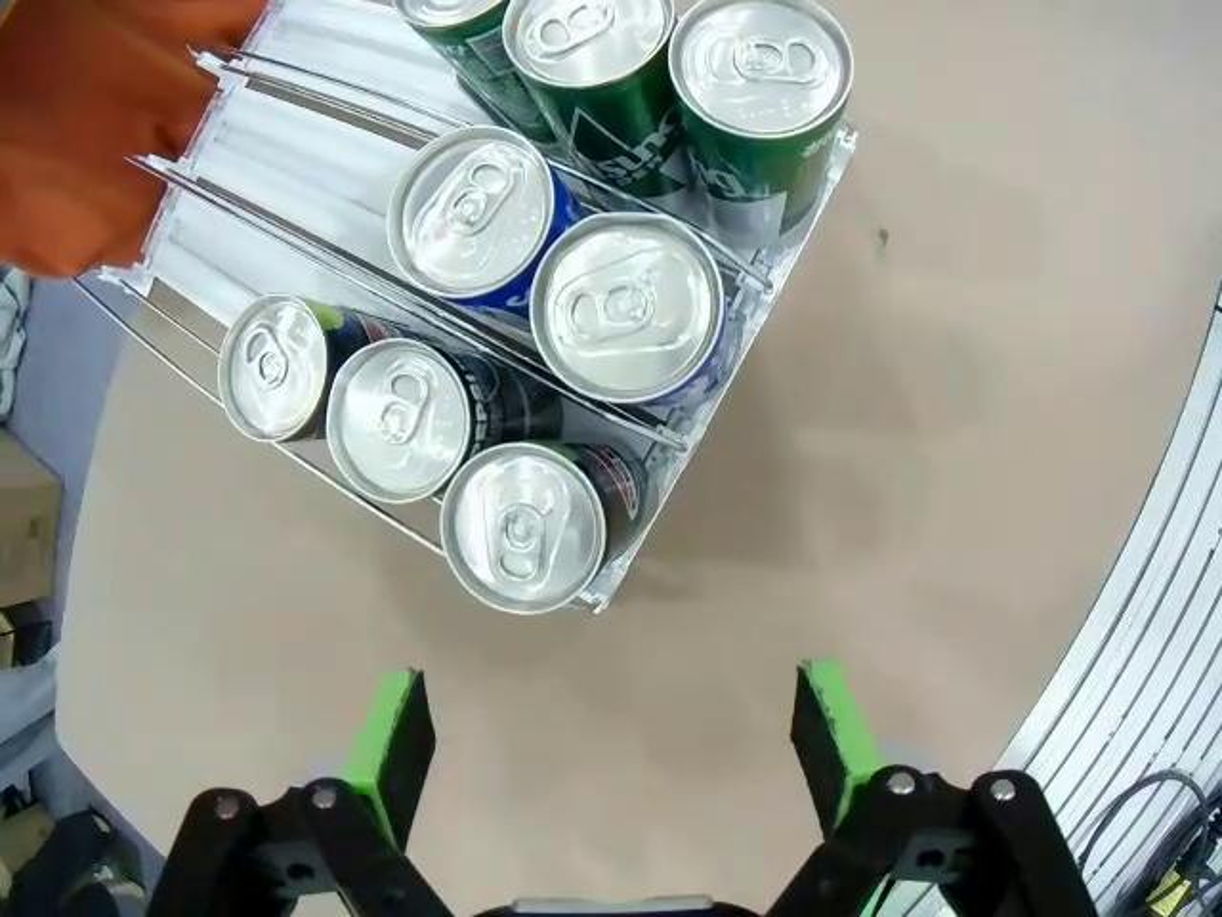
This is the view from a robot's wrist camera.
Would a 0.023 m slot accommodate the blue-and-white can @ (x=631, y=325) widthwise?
no
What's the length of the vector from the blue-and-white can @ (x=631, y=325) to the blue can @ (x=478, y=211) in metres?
0.056
